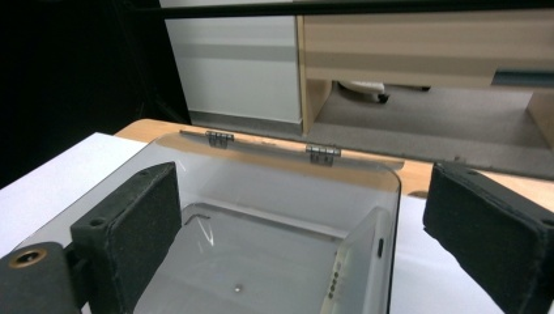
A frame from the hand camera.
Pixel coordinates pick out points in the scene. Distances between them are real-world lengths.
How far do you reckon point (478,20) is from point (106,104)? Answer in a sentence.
I'd say 157.6cm.
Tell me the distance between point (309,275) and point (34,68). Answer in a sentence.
The distance is about 125.2cm.
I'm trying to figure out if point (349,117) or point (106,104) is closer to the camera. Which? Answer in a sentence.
Point (106,104) sits closer.
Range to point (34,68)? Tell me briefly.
Maybe 101.5cm.
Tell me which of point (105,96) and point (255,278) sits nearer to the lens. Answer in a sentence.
Point (255,278) sits closer.
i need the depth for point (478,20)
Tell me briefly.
Roughly 102.7cm from the viewpoint.
